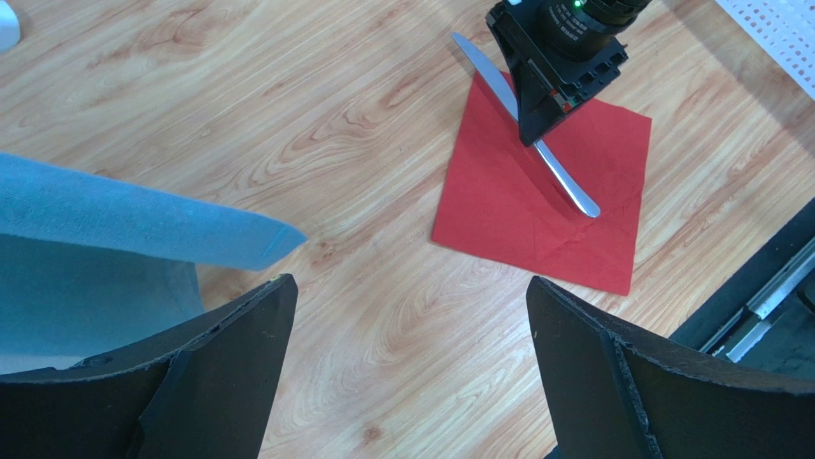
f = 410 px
Prompt: Would cropping away the left half of the photo leave the part of the blue-grey garment at pixel x=106, y=240 in it?
A) yes B) no
Response: B) no

Prompt: Suppose two grippers wait at opposite side edges of the image. Which one, left or right, has the shorter reach to the blue-grey garment at pixel x=106, y=240?
A) left B) right
Response: A) left

